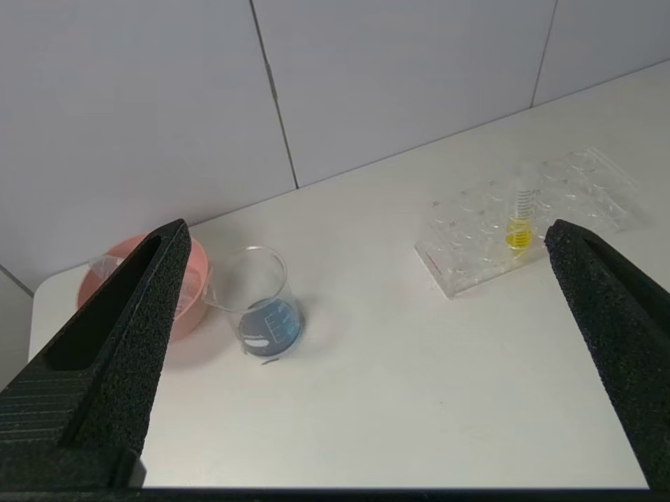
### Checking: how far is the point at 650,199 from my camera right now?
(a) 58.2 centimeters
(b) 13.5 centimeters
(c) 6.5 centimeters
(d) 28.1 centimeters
a

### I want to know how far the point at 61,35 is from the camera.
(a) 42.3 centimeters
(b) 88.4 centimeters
a

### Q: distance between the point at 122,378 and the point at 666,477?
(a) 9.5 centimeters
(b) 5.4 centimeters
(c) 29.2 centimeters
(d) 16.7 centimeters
a

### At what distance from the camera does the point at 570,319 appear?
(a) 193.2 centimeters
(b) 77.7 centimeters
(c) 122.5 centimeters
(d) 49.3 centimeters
d

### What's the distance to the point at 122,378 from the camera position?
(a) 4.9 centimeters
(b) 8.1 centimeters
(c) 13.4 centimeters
b

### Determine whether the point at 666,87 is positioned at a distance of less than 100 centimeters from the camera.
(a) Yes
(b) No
a

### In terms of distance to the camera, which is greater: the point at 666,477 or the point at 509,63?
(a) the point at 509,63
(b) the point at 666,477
a

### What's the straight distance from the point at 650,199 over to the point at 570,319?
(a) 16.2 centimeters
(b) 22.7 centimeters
b

